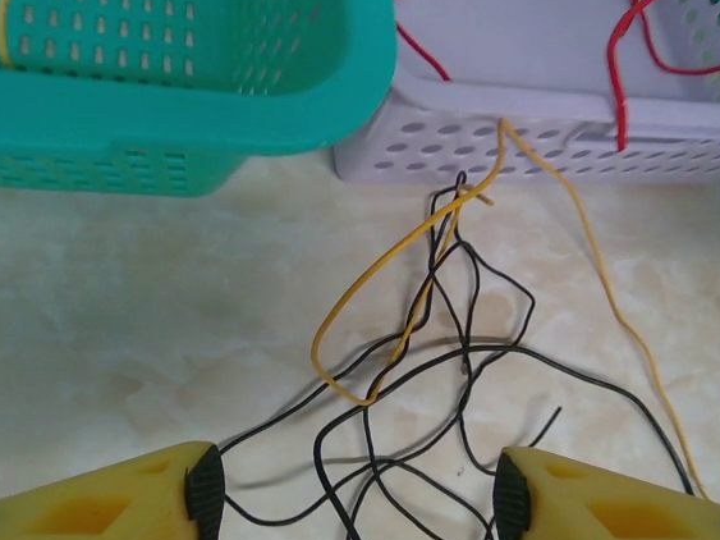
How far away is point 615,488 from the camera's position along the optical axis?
0.239ft

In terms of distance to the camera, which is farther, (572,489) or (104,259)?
(104,259)

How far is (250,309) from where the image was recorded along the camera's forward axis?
19.8 cm

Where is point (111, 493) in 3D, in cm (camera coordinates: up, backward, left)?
(-3.2, -7.1, 3.6)

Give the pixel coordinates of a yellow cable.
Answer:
[316, 339]

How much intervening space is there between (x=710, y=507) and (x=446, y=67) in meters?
0.242

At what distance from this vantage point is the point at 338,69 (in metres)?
0.116

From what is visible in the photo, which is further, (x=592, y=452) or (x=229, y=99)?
(x=592, y=452)

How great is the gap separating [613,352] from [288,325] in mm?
159

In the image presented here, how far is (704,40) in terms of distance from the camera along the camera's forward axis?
12.02 inches

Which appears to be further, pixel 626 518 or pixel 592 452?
pixel 592 452

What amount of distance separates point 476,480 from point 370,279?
94 mm

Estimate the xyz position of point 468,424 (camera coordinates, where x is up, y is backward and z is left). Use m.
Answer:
(-0.065, -0.211, -0.046)

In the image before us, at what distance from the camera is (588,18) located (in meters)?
0.315

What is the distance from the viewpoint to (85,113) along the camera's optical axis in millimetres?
95

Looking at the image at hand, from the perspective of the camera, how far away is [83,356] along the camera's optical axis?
6.90 inches

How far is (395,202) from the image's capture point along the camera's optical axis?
0.233 metres

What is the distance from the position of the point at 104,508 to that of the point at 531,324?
0.662ft
